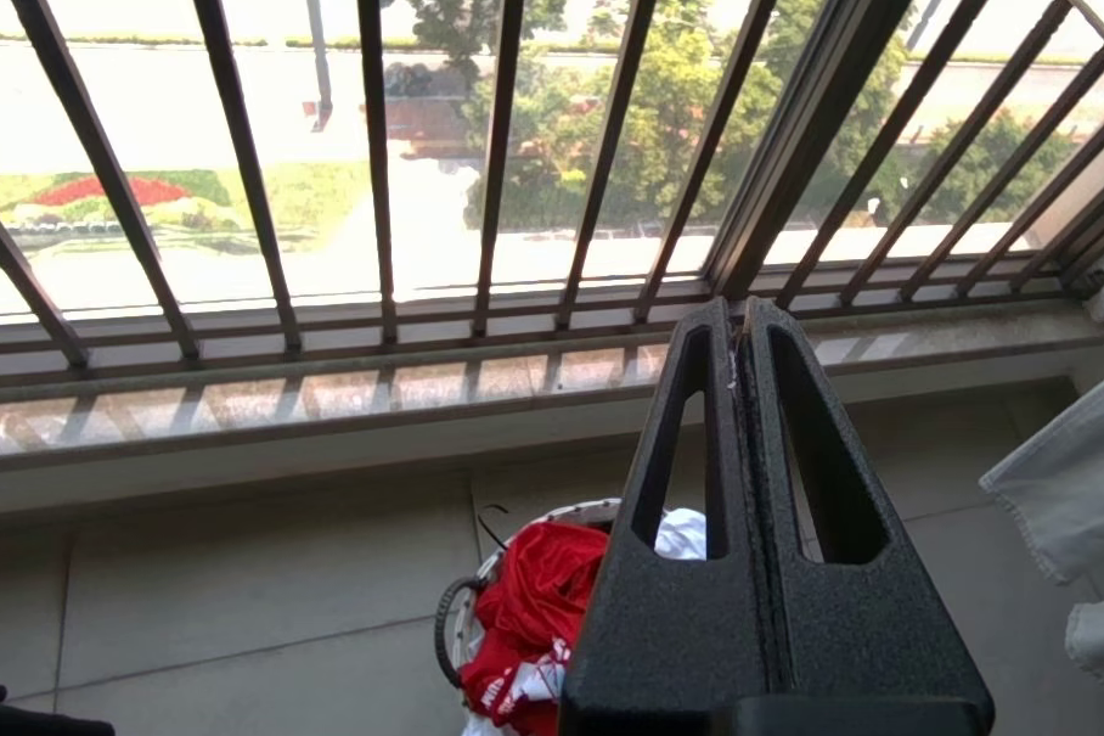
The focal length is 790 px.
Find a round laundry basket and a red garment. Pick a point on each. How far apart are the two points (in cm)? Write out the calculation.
Round laundry basket: at (466, 625), depth ≈ 99.9 cm
Red garment: at (531, 607), depth ≈ 96.2 cm
Difference in the image plane ≈ 9.6 cm
Depth difference = 99.9 - 96.2 = 3.7 cm
Total distance = sqrt(difference in the image plane^2 + depth difference^2) = sqrt(9.6^2 + 3.7^2) = 10.3 cm
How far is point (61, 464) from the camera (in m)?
1.07
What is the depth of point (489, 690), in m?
0.92
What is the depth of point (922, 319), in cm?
154.8
